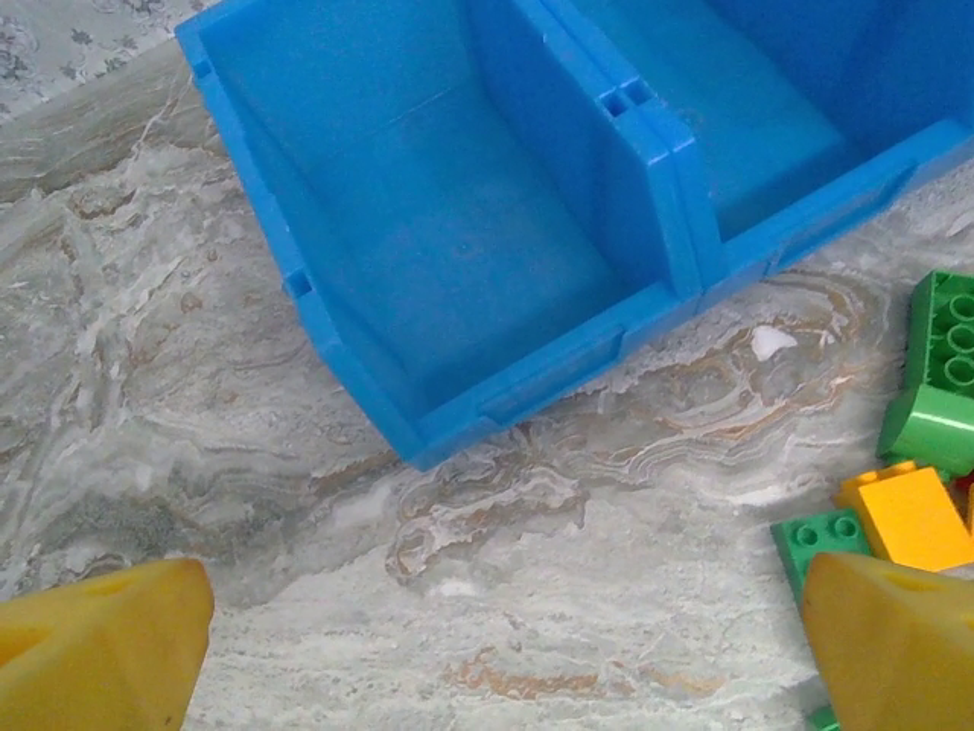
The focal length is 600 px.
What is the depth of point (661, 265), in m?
0.26
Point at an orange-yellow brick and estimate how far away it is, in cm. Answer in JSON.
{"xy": [915, 529], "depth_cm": 23.9}
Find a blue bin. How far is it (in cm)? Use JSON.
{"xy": [502, 191], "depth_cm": 35.9}
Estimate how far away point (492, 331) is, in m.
0.33
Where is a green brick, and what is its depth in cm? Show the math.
Position in the image: (833, 532)
Edge pixels: (784, 565), (864, 536)
Span in the image = sqrt((864 - 784)**2 + (565 - 536)**2) = 85 px
True span ~ 3.5 cm
Depth = focal length * true span / span in the image = 600 * 3.5 / 85 = 24.7 cm
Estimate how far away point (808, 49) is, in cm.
32.7
